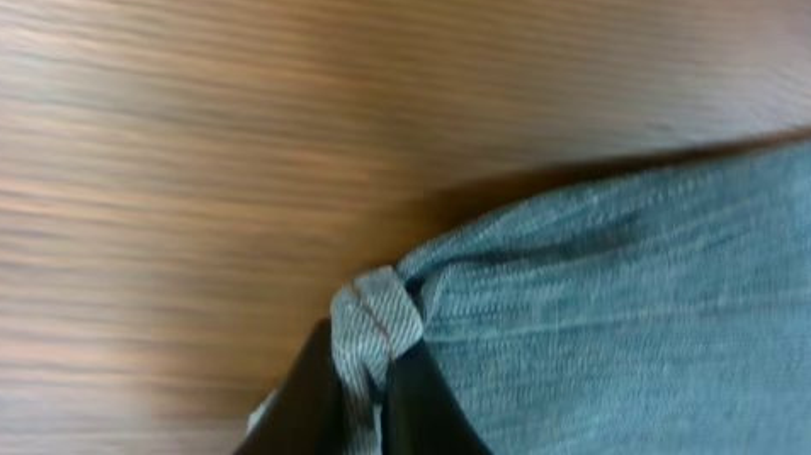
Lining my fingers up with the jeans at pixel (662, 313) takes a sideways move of 6.0 cm right.
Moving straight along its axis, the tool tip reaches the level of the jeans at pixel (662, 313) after 1.4 cm.
